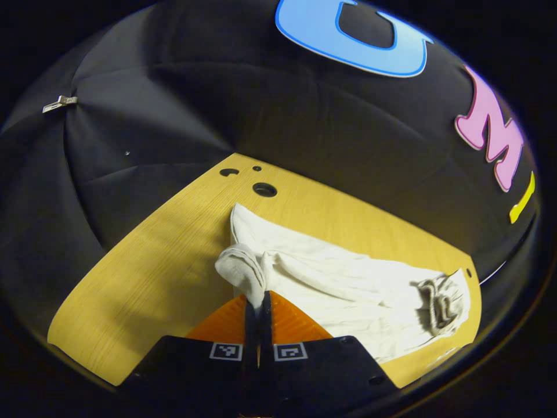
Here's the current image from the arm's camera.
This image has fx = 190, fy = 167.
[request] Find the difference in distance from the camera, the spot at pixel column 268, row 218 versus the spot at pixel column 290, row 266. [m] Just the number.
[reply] 0.110
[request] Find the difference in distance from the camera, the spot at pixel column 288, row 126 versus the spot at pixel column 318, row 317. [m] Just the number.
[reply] 0.196
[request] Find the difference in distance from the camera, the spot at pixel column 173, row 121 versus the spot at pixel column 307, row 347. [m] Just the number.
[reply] 0.319
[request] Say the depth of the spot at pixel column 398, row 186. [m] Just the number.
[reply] 0.397
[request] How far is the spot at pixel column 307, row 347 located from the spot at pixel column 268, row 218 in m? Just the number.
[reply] 0.283
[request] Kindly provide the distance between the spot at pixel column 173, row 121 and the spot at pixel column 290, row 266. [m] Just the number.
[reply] 0.476
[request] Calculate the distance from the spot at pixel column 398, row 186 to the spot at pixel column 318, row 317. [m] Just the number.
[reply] 0.393
